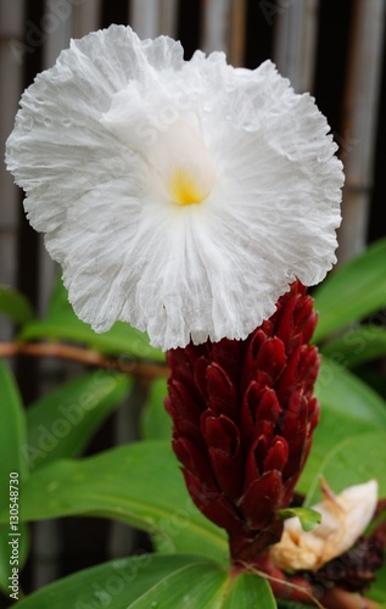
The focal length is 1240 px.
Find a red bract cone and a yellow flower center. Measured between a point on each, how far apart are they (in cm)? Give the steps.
Red bract cone: at (246, 423), depth ≈ 33.2 cm
Yellow flower center: at (186, 186), depth ≈ 31.1 cm
Difference across the image ≈ 6.3 cm
Depth difference = 33.2 − 31.1 = 2.1 cm
Total distance = √(difference across the image² + depth difference²) = √(6.3² + 2.1²) = 6.6 cm
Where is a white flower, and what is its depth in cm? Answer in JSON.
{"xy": [174, 186], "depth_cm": 31.2}
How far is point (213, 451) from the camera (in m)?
0.333
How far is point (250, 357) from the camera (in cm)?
32.5
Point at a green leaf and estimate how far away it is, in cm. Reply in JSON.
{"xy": [127, 497], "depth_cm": 42.8}
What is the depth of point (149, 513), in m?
0.420
